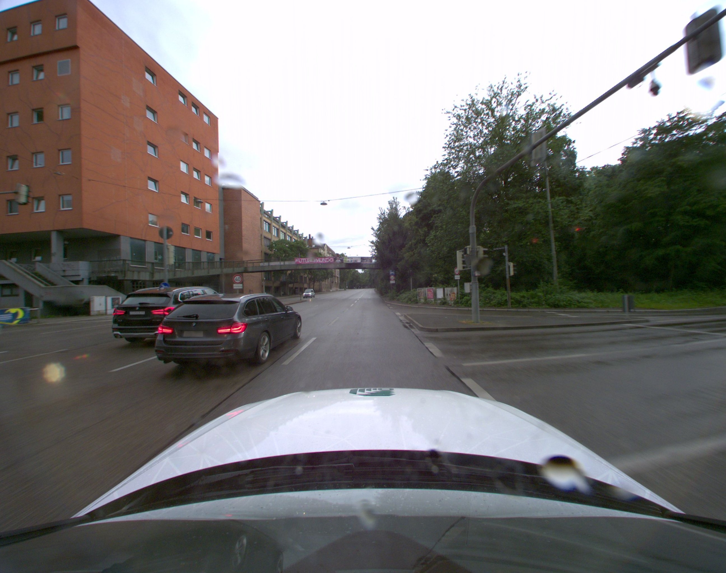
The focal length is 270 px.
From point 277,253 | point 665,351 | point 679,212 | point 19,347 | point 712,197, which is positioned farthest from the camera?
point 277,253

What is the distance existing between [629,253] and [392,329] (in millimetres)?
30496

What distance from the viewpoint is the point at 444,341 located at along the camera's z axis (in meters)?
7.71

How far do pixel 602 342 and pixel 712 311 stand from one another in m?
15.9

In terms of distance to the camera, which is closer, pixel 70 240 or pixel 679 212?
pixel 679 212

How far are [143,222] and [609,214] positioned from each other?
4882 centimetres

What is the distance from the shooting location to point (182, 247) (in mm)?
34022

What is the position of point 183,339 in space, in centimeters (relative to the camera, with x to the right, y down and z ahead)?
(-286, 83, 421)

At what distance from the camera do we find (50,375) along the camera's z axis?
5.01m

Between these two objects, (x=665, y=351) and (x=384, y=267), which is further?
(x=384, y=267)

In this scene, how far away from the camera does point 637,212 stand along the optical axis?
26.6 meters

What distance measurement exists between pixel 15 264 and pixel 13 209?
5610 millimetres

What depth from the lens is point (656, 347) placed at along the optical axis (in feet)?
23.0

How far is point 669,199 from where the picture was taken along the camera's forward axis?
26.9m

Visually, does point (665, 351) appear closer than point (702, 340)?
Yes

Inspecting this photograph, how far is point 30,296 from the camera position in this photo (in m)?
22.0

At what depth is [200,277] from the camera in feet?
120

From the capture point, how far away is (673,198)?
25560 millimetres

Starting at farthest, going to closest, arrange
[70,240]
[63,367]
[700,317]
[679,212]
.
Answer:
[70,240] → [679,212] → [700,317] → [63,367]

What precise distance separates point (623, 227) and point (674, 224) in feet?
14.7

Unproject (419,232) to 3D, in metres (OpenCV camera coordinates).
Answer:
(7.89, -7.97, 41.54)

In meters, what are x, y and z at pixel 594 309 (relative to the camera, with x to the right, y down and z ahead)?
(14.60, 1.56, 17.51)

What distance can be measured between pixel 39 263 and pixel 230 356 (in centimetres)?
3915
